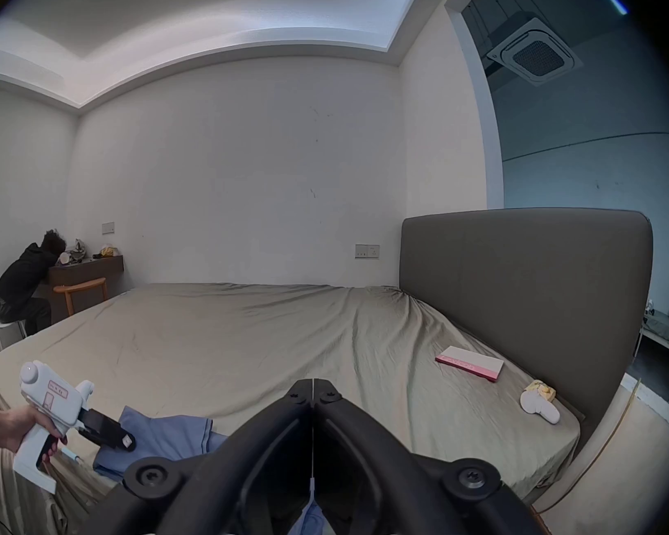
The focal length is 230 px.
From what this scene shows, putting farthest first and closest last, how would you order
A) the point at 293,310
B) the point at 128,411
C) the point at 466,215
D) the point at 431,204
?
the point at 431,204, the point at 293,310, the point at 466,215, the point at 128,411

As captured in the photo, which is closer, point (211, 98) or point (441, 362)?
point (441, 362)

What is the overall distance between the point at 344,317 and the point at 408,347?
0.35m

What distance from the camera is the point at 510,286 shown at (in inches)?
25.09

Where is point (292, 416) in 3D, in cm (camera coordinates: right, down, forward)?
(-1.5, 5.5, 7.3)

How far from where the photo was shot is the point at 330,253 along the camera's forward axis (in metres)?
1.62

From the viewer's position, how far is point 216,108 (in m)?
1.35

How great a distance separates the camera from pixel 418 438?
0.35 m

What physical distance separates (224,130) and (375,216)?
1278 mm

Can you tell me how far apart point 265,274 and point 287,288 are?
0.22 metres

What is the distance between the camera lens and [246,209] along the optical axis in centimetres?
150.3

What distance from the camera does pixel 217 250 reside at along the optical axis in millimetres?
1513

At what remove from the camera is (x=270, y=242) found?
1.55 meters

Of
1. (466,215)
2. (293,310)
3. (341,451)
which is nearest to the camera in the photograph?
(341,451)

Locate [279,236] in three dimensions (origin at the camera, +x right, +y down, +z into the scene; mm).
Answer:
(-378, -217, 1558)

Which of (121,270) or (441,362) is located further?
(121,270)

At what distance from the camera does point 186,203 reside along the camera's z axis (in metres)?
1.43

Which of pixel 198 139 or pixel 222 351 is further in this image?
pixel 198 139

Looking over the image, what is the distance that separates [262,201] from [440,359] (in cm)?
140.5

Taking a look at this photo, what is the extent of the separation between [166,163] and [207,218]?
0.60 metres

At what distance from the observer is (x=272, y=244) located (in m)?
1.56

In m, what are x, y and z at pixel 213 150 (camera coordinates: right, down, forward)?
(-0.857, -0.874, 1.404)

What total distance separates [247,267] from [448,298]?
1280 millimetres
